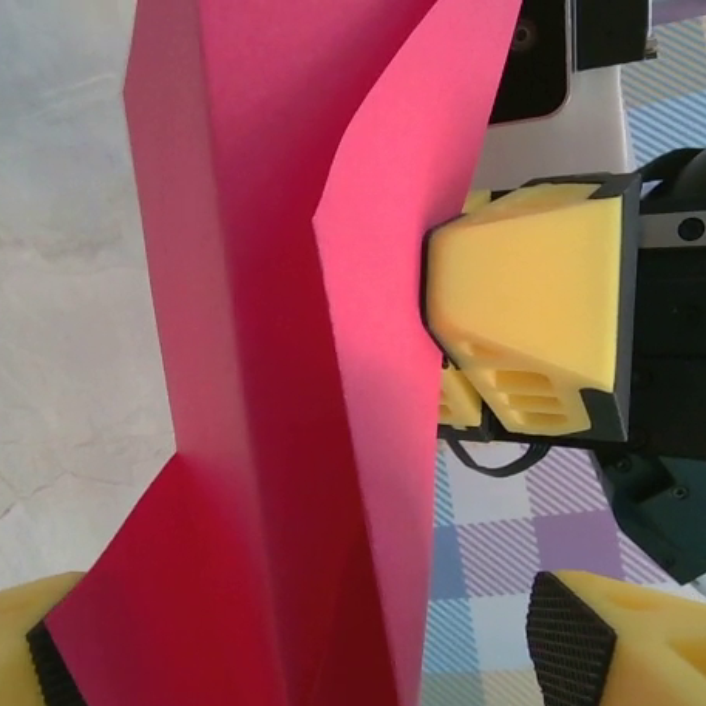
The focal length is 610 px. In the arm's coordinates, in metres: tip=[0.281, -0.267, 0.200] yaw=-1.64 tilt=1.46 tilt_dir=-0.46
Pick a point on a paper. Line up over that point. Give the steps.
Paper: pixel (297, 490)
Where the gripper would land: (319, 602)
Error right in the picture ≈ -0.022 m
Error up in the picture ≈ 0.008 m
Picture right, in the arm's axes = (cos(yaw), sin(yaw)) = (cos(-1.64), sin(-1.64)) = (-0.069, -0.998)
Picture up, in the arm's axes = (-sin(yaw), cos(yaw)) = (0.998, -0.069)
Move = error right * picture right + error up * picture up = -0.022 * (-0.069, -0.998) + 0.008 * (0.998, -0.069) = (0.010, 0.021) m
New position = tip + move = (0.281, -0.267) + (0.010, 0.021) = (0.291, -0.246) m
Distance to move = sqrt(0.010^2 + 0.021^2) = 0.023 m
Lined up already (within 0.02 m)? 0.023 >= 0.02, so no
